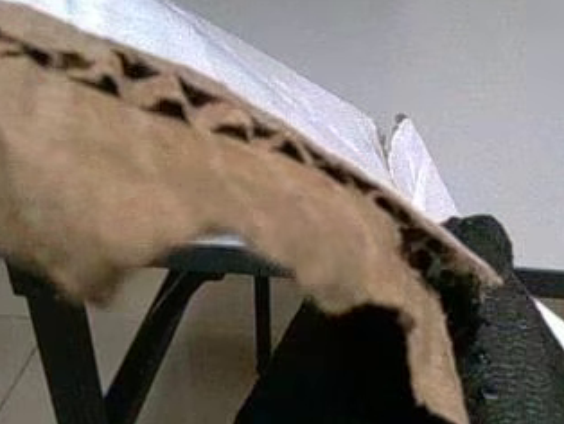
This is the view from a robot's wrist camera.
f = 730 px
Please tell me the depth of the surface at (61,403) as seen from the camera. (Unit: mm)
about 497 mm
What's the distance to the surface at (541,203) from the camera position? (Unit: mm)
about 380 mm
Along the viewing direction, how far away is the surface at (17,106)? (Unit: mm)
about 57 mm
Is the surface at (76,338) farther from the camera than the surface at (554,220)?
yes
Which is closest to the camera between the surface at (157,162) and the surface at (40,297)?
the surface at (157,162)
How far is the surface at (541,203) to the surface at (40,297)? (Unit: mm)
about 296 mm
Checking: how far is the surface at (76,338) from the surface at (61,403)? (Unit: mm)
about 55 mm
